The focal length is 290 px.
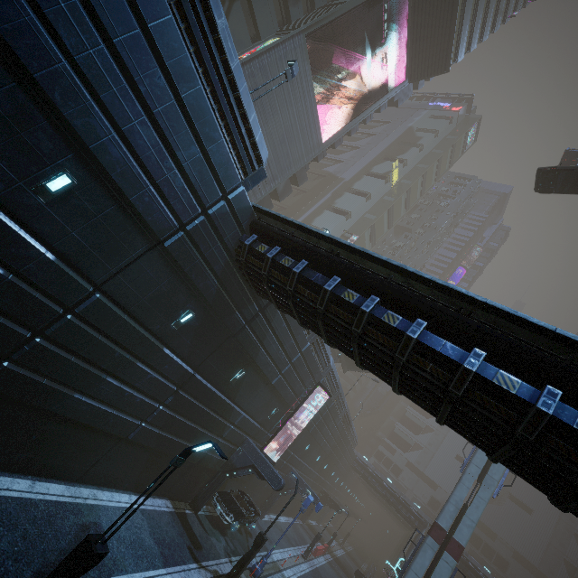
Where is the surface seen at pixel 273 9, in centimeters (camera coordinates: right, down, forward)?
(-122, -2149, 2222)

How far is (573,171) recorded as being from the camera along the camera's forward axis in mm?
19766

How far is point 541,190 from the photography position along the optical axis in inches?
862

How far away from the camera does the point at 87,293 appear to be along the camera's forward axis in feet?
27.8

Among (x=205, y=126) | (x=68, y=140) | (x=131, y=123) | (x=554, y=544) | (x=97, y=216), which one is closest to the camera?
(x=68, y=140)

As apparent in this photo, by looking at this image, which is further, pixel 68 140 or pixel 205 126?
pixel 205 126

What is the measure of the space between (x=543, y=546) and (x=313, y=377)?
84522 mm

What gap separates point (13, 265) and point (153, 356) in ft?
17.6

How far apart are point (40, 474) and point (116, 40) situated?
536 inches

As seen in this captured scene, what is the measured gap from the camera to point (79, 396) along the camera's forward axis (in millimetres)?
9758

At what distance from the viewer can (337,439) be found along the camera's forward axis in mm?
35344

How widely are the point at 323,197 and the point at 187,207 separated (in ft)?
164

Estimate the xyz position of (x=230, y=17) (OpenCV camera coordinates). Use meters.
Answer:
(-4.13, -19.24, 20.48)

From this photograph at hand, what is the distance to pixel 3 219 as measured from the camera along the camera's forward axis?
6.59 m

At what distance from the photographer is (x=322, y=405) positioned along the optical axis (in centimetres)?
2662

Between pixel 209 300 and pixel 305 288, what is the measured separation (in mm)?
4429

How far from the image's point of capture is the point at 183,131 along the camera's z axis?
8398mm

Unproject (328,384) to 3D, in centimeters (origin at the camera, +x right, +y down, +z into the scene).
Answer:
(362, 878, 2662)

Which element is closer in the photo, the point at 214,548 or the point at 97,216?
the point at 97,216

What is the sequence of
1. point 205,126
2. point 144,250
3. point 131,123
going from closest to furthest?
point 131,123 < point 205,126 < point 144,250

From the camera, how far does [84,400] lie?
32.4 feet

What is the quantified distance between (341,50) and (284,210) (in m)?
26.2

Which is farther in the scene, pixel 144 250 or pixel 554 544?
pixel 554 544
